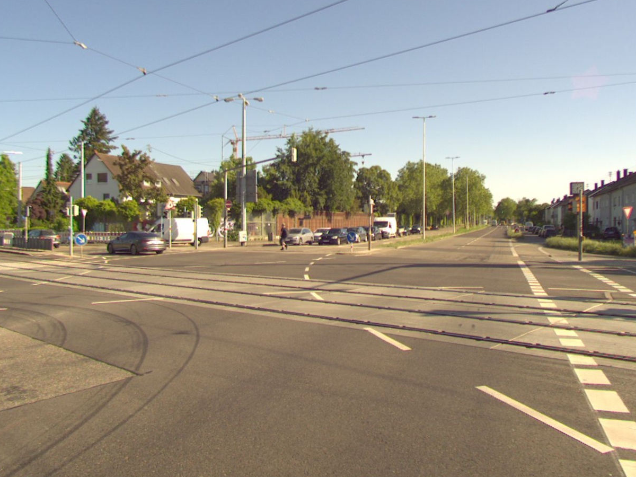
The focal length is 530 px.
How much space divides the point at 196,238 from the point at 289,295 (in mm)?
36506

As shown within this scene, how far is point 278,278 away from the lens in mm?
16626

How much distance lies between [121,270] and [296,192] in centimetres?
4912

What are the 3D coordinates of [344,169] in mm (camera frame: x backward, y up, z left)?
(-72773, 9277, -3610)

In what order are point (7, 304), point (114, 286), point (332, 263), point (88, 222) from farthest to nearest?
1. point (88, 222)
2. point (332, 263)
3. point (114, 286)
4. point (7, 304)

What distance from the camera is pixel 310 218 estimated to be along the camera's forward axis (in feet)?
206

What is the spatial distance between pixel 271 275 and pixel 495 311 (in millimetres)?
9706

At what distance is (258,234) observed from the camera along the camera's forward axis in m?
57.7

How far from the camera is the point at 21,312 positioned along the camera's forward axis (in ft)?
32.9

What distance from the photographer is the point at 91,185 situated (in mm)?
73071

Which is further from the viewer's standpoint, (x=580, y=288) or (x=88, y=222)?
(x=88, y=222)

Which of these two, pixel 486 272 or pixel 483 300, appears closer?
pixel 483 300

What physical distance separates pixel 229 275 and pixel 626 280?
12165 mm

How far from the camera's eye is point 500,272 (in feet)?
56.1

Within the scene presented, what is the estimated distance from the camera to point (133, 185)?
5827 cm

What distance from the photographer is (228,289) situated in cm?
1351

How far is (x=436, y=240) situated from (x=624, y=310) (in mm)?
50178

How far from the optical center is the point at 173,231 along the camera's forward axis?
152ft

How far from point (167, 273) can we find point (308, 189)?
5189cm

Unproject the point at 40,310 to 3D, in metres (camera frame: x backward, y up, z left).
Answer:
(-10.30, -1.35, 5.36)

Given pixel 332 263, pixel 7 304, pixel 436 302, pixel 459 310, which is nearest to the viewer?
pixel 459 310

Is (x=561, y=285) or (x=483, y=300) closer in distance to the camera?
(x=483, y=300)

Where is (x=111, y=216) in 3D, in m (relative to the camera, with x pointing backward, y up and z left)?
(-53.35, 2.16, 20.77)
